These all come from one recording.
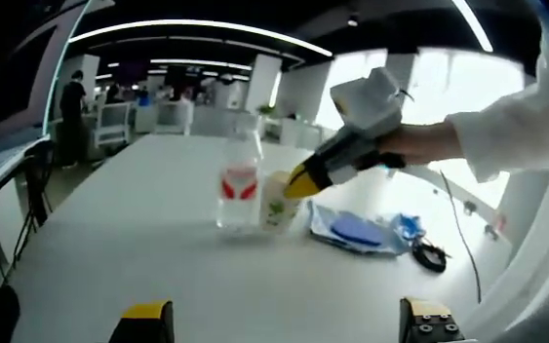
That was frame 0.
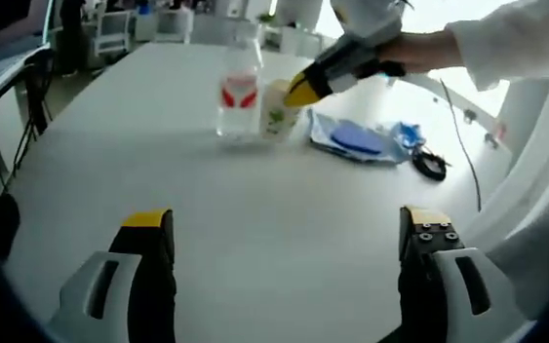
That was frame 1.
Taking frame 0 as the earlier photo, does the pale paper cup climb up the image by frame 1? yes
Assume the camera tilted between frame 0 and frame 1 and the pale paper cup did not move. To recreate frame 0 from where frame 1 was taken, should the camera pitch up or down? up
